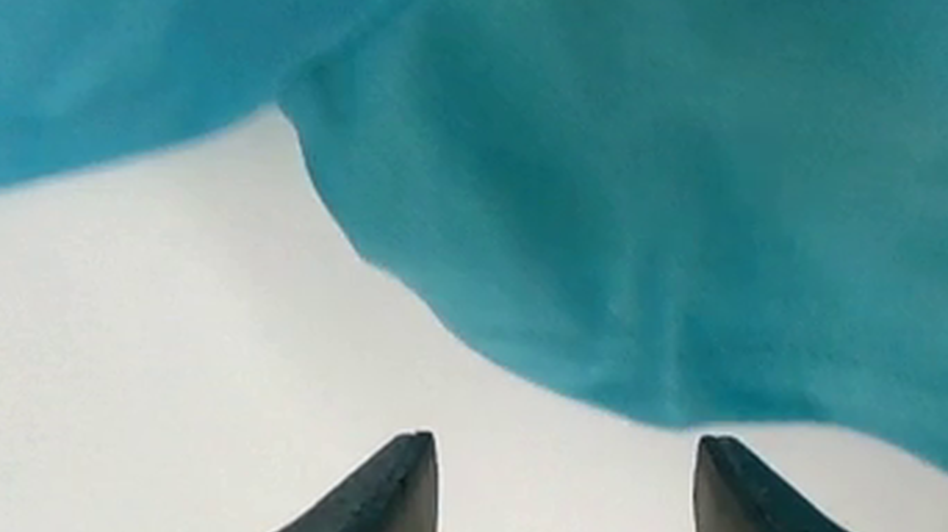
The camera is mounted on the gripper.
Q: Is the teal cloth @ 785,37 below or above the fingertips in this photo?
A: above
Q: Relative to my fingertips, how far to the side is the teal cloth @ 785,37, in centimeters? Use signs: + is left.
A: -3.2
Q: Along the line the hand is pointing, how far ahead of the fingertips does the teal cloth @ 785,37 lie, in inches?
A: 2.0
